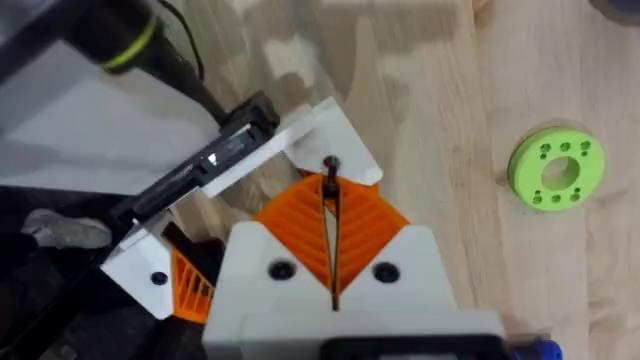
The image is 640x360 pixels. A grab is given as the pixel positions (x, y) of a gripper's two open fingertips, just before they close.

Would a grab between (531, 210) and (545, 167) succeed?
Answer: Yes

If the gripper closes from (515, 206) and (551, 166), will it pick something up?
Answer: Yes

